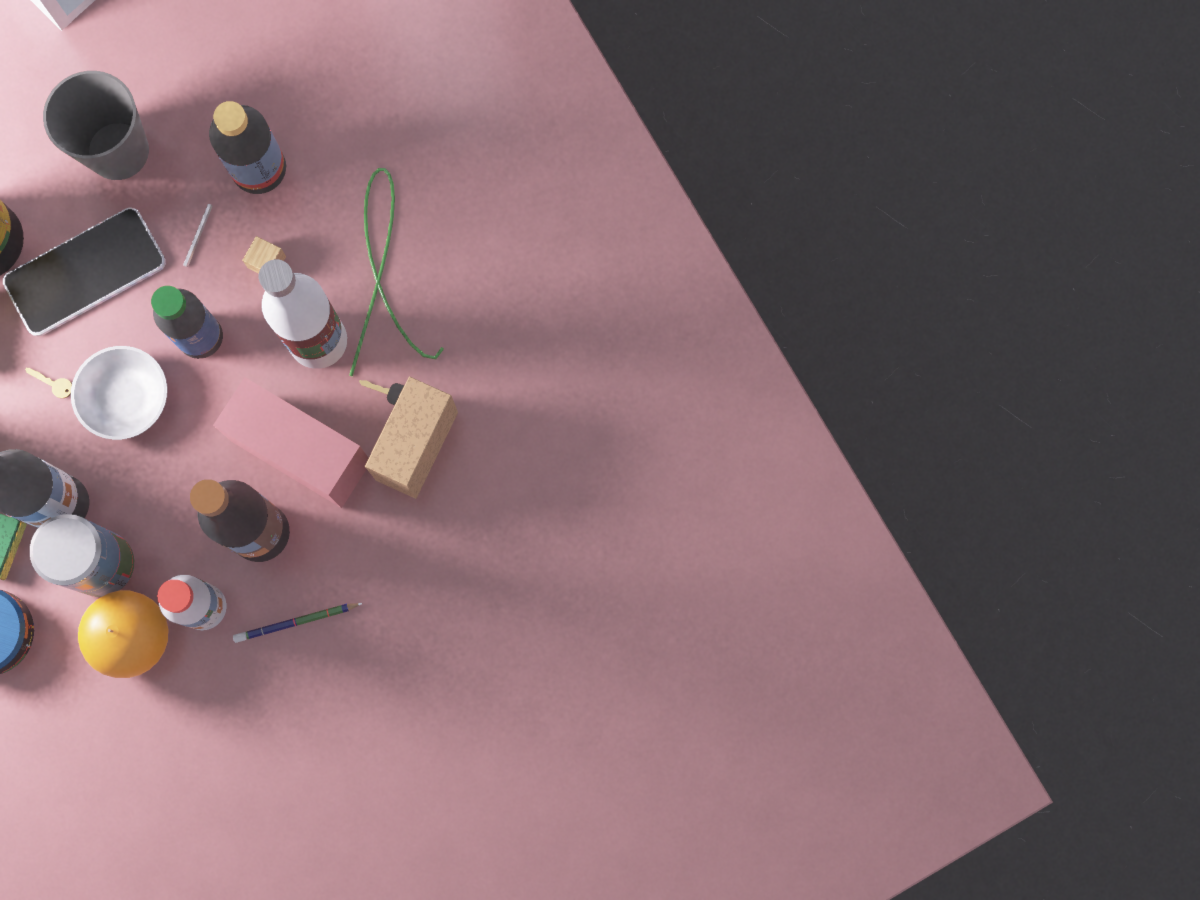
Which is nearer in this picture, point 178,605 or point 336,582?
point 178,605

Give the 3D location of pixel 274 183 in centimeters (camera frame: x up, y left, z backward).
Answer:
(27.5, 33.5, -172.7)

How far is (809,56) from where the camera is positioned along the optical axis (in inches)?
99.24

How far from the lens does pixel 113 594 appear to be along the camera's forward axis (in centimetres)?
160.3

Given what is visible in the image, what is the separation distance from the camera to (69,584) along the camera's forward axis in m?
1.544

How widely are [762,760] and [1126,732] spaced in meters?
0.916

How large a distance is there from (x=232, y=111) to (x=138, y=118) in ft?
0.402

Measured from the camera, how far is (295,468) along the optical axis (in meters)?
1.598

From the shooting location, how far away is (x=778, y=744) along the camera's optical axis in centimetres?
163.6

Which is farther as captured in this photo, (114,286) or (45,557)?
(114,286)

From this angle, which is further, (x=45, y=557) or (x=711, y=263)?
(x=711, y=263)

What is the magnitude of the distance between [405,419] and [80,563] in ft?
1.075

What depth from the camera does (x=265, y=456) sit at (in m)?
1.600

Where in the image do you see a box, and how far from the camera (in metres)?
(412,437), 1.606 metres

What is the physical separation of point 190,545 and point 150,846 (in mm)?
293

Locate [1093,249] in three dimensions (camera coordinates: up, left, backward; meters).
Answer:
(0.295, -0.726, -2.467)

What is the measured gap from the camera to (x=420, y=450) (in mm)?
1604

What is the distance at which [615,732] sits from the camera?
1638mm
